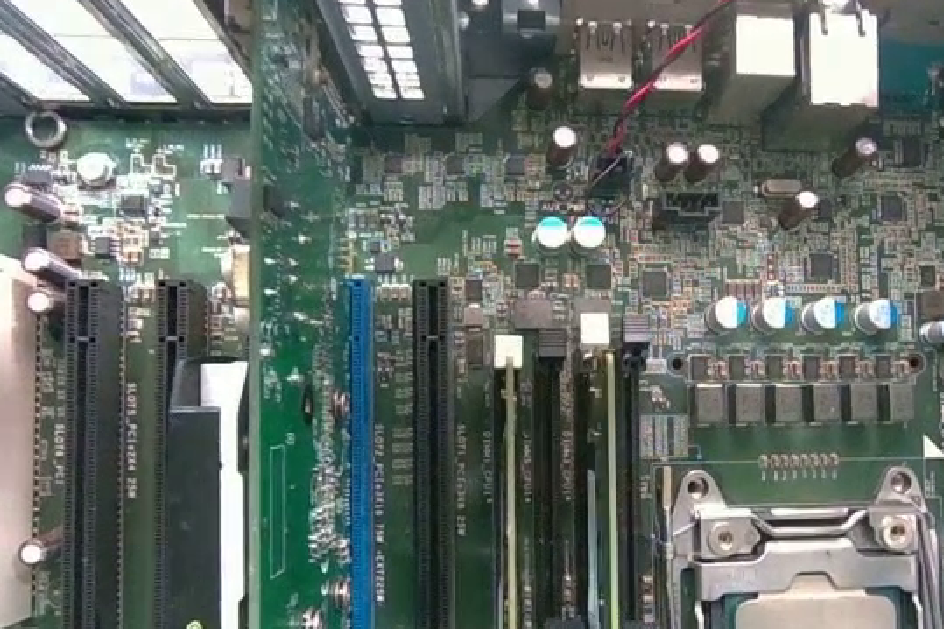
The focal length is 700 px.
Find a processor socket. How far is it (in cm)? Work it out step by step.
Pixel: (815, 622)
Opposite edges: (692, 611), (941, 607)
Size in pixels = √((941 − 692)² + (611 − 607)²) = 249 px
Physical size ≈ 6.7 cm
Depth = focal length × physical size / size in pixels = 700 × 6.7 / 249 = 18.8 cm
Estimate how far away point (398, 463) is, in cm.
17.6
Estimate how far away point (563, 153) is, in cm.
17.4
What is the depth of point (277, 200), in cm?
11.2
